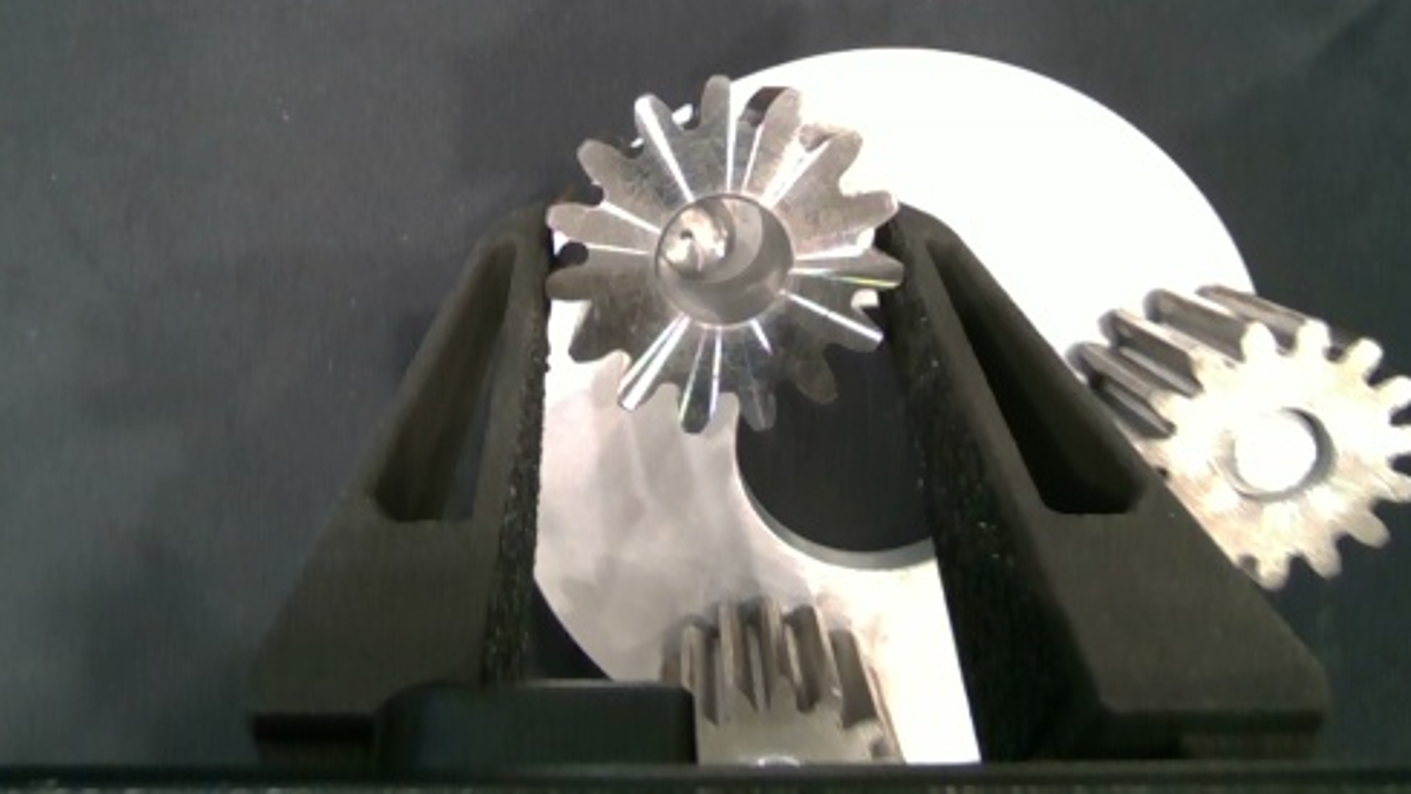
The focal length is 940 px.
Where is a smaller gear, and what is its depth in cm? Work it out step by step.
Position in the image: (774, 674)
Edges: (665, 681), (872, 681)
Size in pixels = 872 - 665 = 207 px
Real size ≈ 3.6 cm
Distance = focal length · real size / size in pixels = 940 · 3.6 / 207 = 16.3 cm
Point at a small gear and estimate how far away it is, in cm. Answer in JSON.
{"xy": [1250, 402], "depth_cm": 14.2}
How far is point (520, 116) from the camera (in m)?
0.170
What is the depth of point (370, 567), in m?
0.072
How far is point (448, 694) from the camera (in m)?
0.061
